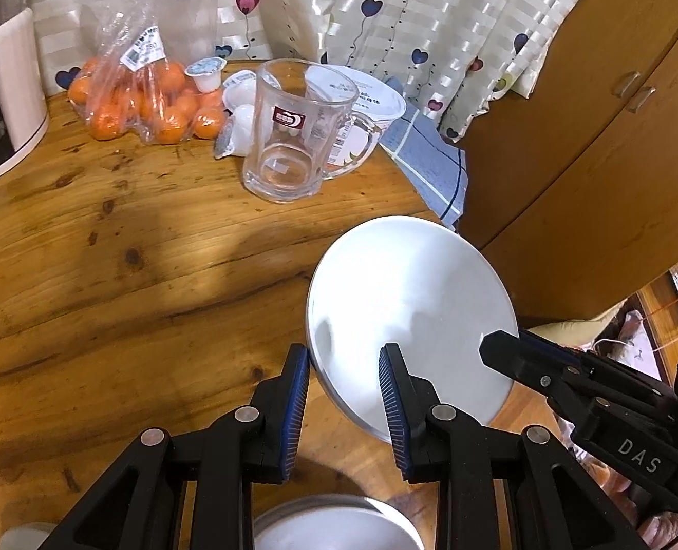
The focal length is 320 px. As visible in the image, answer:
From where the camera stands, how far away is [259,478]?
2.67 inches

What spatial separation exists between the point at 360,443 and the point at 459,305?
127 mm

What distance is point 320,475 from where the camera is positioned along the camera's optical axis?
191 millimetres

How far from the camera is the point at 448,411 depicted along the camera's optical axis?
0.078 metres

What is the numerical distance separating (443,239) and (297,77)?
0.681 feet

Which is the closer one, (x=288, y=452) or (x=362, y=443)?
(x=288, y=452)

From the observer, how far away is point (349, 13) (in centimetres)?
45.4

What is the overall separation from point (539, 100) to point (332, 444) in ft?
3.091

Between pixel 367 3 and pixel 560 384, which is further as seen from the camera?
pixel 367 3

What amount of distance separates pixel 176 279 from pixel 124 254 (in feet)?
0.179

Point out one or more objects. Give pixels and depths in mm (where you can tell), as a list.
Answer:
- white bowl (410,319): 171 mm
- wooden table (87,263): 201 mm
- wooden cabinet (603,140)
- glass mug (292,135)

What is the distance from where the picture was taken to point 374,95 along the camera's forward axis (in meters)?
0.309

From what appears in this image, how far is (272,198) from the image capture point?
28.6 cm

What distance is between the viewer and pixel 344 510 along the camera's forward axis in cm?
13.4

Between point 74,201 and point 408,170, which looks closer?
point 74,201

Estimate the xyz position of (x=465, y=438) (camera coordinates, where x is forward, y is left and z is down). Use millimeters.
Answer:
(67, -32, 41)

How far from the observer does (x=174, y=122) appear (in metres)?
0.269

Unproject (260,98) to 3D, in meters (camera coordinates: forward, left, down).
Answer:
(0.210, 0.061, -0.136)
